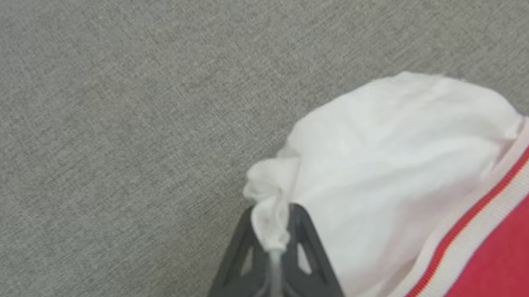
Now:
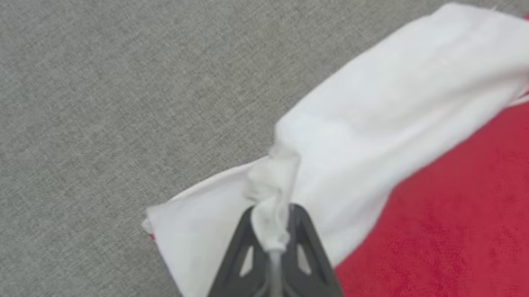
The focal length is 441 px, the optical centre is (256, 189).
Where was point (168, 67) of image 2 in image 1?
[223, 221]
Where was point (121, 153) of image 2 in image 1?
out of view
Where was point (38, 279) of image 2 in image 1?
out of view
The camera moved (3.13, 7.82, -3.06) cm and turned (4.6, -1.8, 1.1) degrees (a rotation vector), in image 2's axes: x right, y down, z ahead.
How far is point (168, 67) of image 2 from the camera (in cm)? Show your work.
Same point in image 1: (223, 221)
Lens distortion: small
Without the rotation = (223, 221) rotated by (-4.6, 1.8, -1.1) degrees = (238, 257)
Parallax in y = 257 - 67 = 190 px
Pixels from centre = 257 - 189 = 68 px
Depth = (focal length * move down - pixels from centre * move ahead) / parallax = (441 * 7.82 - 68 * (-3.06)) / 190 = (3448.62 - (-208.08)) / 190 = 3656.7 / 190 = 19.2 cm
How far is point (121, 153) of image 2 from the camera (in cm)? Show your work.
Same point in image 1: out of view, so can't triangulate
Depth ~ 18.4 cm
